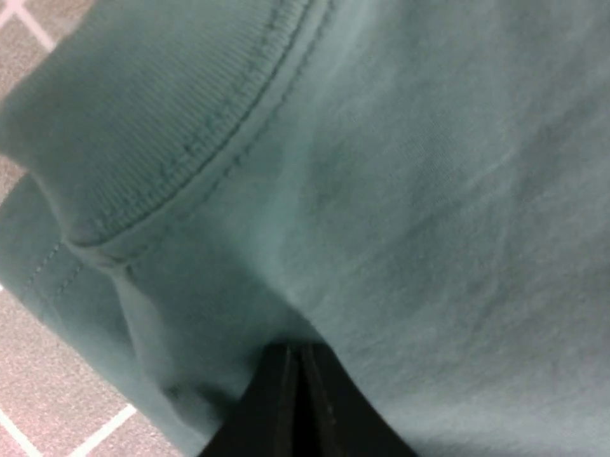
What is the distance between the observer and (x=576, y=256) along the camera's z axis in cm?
12.7

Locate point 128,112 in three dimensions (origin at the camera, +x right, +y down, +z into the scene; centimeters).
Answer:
(-3.2, -2.1, 10.3)

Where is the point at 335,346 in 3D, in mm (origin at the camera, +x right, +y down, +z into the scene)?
(7, 26, 128)

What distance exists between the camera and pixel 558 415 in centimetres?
13.1

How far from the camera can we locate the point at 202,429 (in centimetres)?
12.5

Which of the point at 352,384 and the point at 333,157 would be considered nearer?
the point at 352,384

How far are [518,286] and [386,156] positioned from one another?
0.135 ft

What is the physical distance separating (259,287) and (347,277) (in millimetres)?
20

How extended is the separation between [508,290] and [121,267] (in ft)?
0.27

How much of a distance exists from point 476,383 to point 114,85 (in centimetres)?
9.8

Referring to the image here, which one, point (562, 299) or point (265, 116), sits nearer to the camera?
point (265, 116)

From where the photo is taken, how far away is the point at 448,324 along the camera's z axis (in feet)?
0.42

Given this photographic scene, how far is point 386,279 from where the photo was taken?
126 mm

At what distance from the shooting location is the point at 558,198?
12.6 centimetres

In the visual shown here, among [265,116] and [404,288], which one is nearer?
[265,116]

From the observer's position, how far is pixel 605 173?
0.407 ft

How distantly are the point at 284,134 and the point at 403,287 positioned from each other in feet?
0.14

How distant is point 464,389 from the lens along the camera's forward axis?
131 mm

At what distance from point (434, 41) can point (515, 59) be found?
0.02 m

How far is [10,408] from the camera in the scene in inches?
5.89

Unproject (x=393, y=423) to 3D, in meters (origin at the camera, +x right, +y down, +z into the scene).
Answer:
(0.020, 0.045, 0.134)
